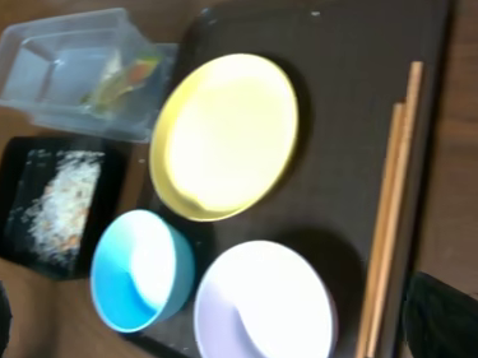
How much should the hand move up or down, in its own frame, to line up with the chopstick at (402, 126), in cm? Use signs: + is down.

+4.3

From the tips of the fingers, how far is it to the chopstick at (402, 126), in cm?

29.9

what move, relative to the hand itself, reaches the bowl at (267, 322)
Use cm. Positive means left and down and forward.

[-5.7, +20.2, +19.3]

